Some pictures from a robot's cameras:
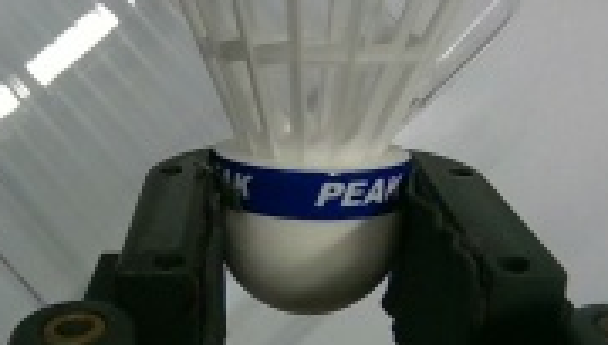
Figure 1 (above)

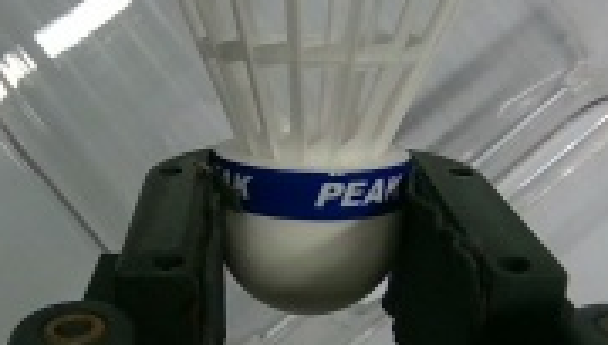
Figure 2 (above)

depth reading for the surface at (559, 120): 9.5 in
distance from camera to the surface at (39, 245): 8.5 in
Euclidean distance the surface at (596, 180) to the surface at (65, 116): 6.6 in
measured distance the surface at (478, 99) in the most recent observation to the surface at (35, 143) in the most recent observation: 5.4 in
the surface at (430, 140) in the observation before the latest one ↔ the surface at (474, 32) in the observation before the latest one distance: 1.8 in
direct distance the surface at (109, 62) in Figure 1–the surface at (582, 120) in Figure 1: 7.1 in
